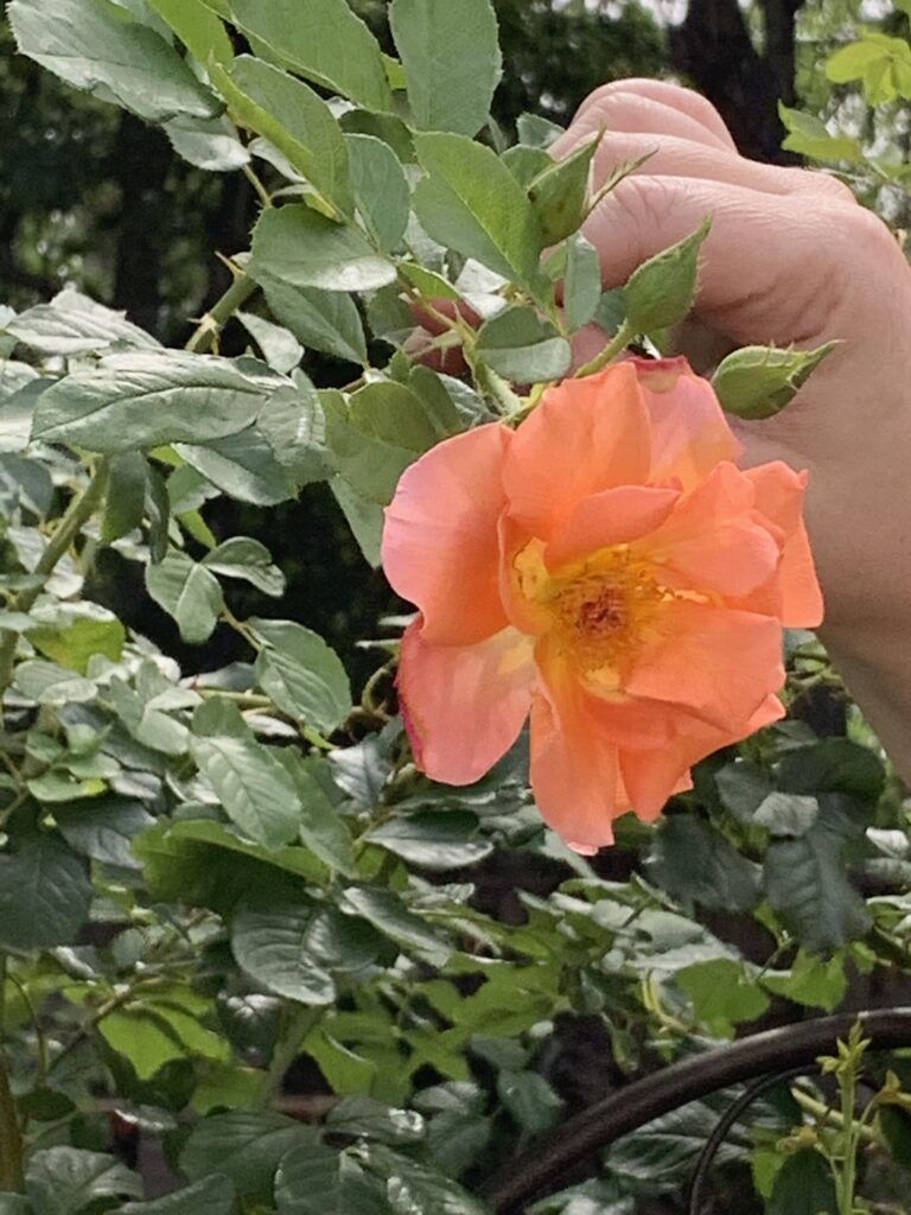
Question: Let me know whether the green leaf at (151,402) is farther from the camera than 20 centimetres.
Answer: Yes

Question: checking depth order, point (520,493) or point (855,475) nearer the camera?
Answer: Point (520,493)

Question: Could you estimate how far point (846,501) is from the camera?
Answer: 58.4 centimetres

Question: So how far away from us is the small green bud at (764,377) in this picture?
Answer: 43.3 centimetres

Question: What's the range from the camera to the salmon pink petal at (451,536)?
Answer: 40.1 centimetres

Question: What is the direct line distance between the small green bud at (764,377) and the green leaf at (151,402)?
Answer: 12.4 centimetres

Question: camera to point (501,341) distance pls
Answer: 44.1 centimetres

